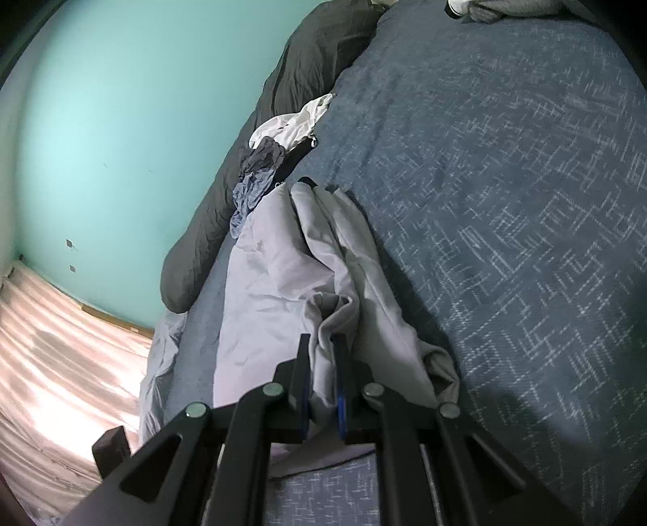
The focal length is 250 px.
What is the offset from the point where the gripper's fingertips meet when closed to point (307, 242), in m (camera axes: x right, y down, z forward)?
(-0.012, -0.063, 0.056)

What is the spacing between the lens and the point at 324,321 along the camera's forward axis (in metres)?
0.12

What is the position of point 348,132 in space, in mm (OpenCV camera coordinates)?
(47, -250, 376)

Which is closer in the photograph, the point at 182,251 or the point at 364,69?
the point at 364,69

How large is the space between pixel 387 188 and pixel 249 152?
759mm

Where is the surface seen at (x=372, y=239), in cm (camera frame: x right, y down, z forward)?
(4.4, -3.4, 21.2)

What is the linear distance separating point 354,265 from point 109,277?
207.6cm

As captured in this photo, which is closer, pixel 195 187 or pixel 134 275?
pixel 195 187

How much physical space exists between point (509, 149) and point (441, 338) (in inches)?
5.23

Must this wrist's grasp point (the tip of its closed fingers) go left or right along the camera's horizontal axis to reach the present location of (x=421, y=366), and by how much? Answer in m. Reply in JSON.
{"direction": "right", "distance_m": 0.047}

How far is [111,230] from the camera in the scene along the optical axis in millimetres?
1183

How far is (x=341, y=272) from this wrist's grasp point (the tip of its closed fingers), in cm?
4.8

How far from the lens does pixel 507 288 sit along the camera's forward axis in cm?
9.8

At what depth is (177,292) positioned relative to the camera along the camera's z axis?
1173mm

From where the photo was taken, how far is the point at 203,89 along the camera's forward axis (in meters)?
0.81

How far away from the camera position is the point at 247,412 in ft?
0.22

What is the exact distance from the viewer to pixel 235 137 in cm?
100.7

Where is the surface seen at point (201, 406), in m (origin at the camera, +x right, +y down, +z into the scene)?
(-0.039, 0.042, 0.067)

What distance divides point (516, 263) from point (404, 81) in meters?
0.35

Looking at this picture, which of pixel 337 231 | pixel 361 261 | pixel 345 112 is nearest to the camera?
pixel 361 261

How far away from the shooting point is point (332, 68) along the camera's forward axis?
0.63 m

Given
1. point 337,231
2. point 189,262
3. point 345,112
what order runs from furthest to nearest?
1. point 189,262
2. point 345,112
3. point 337,231

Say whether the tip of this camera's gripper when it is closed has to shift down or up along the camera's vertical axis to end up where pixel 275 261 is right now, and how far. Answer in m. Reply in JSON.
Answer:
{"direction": "up", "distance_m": 0.048}

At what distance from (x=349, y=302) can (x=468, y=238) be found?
84mm

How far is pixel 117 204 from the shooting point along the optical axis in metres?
1.08

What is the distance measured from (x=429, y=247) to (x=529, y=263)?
0.248 ft

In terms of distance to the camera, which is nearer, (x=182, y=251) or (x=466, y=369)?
(x=466, y=369)
